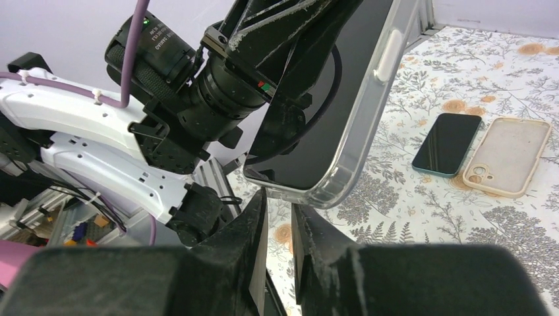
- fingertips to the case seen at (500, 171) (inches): 16.3
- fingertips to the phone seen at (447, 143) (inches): 17.2
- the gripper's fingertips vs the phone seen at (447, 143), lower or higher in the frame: lower
